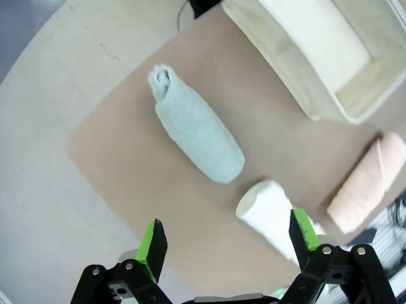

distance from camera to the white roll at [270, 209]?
35.9 centimetres
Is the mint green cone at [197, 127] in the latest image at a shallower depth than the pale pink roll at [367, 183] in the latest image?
yes
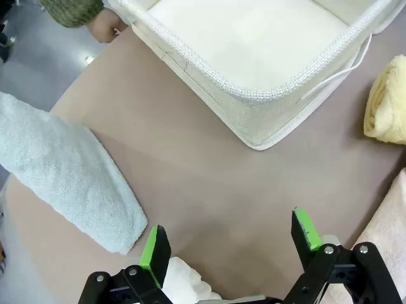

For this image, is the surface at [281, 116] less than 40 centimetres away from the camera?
yes
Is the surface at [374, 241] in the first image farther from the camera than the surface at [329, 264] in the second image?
yes
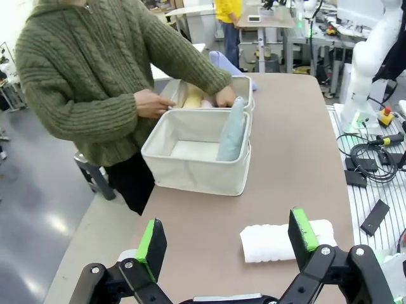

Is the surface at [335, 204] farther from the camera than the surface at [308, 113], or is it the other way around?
the surface at [308, 113]
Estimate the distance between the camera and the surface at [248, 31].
349.3 centimetres
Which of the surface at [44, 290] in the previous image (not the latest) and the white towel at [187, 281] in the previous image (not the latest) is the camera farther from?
the surface at [44, 290] in the previous image (not the latest)
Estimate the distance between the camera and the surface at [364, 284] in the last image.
6.6 centimetres
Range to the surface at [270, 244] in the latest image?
45.5 centimetres
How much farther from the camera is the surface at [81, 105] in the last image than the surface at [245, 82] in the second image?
33.2 centimetres
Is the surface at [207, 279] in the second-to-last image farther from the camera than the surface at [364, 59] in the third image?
no
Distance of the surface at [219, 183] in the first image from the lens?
43.4 centimetres
